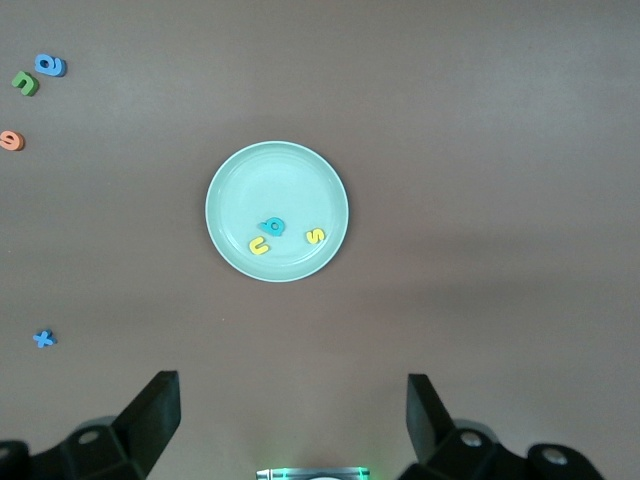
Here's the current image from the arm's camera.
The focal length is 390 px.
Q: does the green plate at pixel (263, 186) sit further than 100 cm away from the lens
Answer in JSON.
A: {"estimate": false}
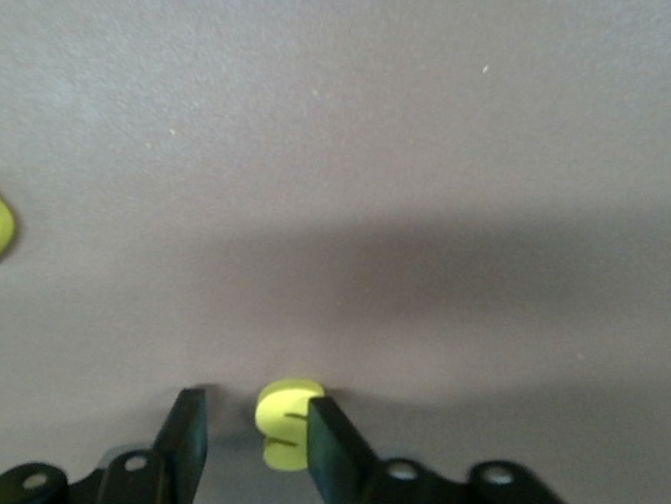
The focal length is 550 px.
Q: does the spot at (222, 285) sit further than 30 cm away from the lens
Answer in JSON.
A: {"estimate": false}
